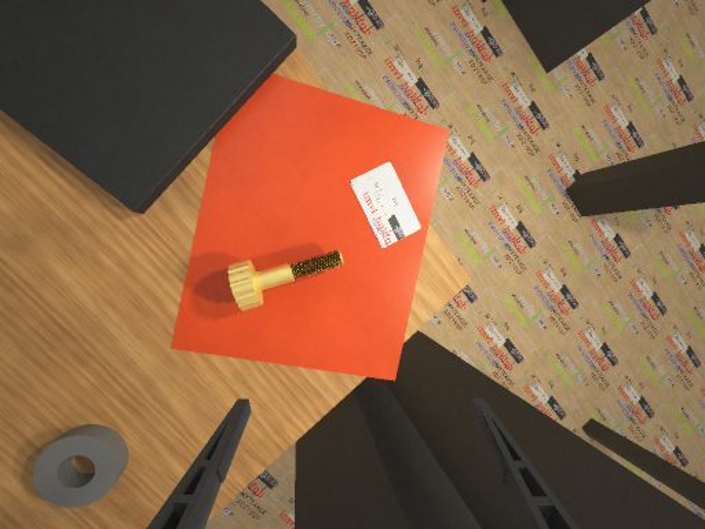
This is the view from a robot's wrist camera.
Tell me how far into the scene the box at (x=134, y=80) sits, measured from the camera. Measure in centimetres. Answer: The depth of the box at (x=134, y=80) is 28.2 cm.
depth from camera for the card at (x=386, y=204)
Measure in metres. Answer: In camera coordinates, the card at (x=386, y=204) has a depth of 0.351 m.
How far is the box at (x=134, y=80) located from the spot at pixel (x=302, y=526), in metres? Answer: Going straight from the box at (x=134, y=80) to the spot at pixel (x=302, y=526) covers 0.936 m.
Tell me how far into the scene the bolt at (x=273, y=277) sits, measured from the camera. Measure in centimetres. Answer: The estimated depth of the bolt at (x=273, y=277) from the camera is 30.0 cm.
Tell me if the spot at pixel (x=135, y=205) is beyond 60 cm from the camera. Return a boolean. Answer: false
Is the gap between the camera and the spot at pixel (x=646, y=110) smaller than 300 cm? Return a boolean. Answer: true
